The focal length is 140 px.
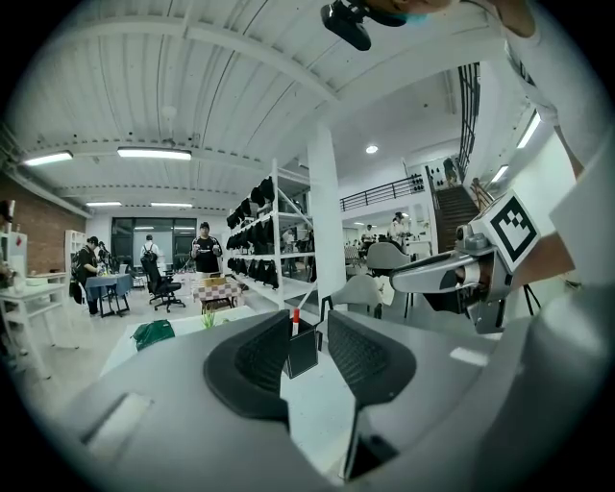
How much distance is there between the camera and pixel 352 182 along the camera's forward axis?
25.020 feet

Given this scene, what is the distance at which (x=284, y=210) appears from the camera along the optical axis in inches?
60.37

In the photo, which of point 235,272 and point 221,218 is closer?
point 235,272

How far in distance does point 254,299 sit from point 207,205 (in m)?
3.57

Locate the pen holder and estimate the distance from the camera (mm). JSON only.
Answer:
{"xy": [301, 352], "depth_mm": 286}

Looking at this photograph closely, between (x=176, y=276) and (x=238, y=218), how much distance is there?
3890mm

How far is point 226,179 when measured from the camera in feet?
10.06

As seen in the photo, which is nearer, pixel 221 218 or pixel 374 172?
pixel 221 218

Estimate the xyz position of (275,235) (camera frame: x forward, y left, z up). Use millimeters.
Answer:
(1298, 307, 65)

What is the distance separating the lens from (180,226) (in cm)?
390.3

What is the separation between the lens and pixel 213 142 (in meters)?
1.82

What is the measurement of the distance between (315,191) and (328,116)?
3.264 feet

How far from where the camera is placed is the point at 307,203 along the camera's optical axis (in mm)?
7040

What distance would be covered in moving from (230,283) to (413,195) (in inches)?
283.90

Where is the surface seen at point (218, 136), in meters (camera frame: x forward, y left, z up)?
(1.736, 1.402, 1.649)

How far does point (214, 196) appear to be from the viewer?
3.74 m

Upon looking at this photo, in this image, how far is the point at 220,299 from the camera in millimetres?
1969

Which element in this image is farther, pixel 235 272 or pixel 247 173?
pixel 247 173
